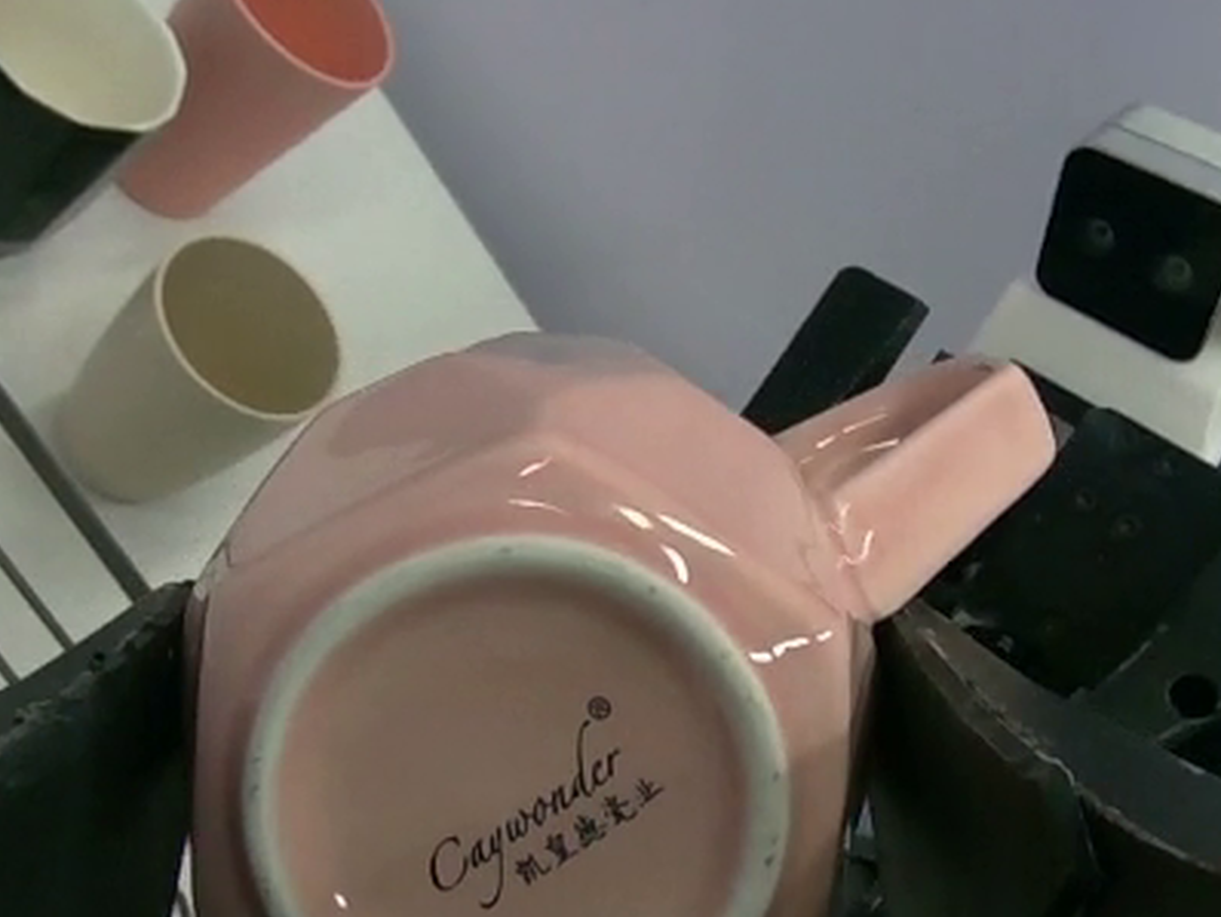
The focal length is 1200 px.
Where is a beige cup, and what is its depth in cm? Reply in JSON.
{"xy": [139, 400], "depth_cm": 42.7}
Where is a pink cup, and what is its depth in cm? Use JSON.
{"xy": [323, 32], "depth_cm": 54.4}
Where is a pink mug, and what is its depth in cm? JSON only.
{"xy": [535, 645], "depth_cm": 10.3}
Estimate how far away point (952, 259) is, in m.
0.684
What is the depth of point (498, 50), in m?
0.754
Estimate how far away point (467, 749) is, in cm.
10.4
